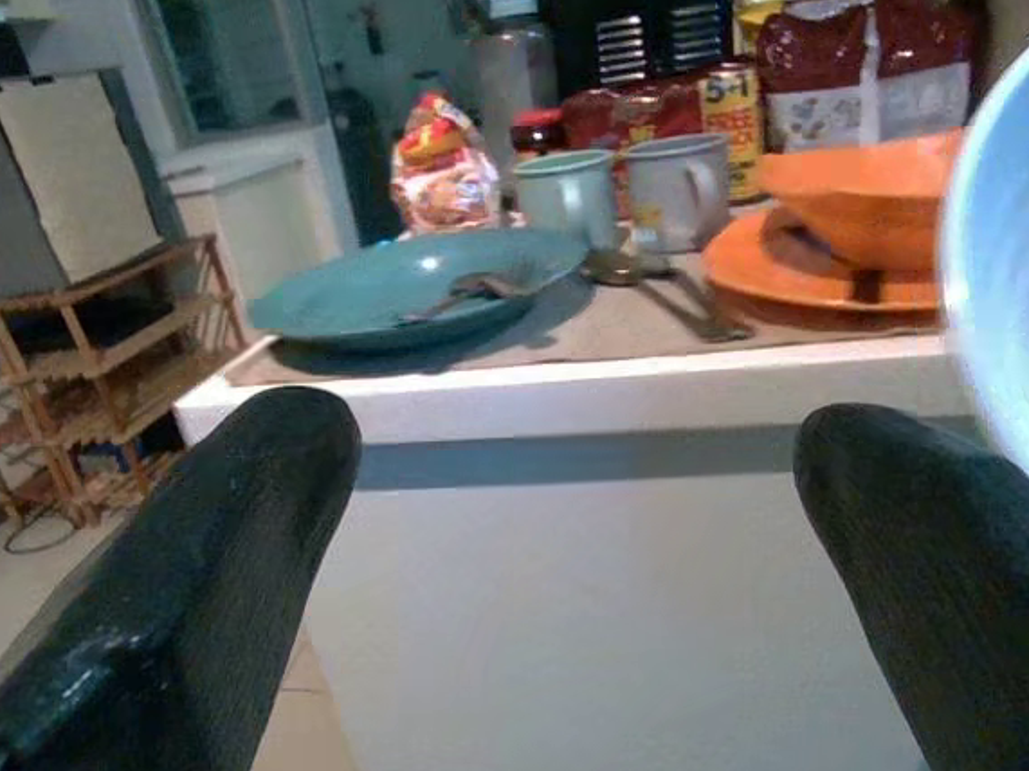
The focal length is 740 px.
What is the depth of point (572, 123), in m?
0.727
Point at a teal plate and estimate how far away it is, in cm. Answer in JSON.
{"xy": [415, 285], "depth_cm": 60.2}
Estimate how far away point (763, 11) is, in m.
0.750
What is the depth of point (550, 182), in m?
0.581
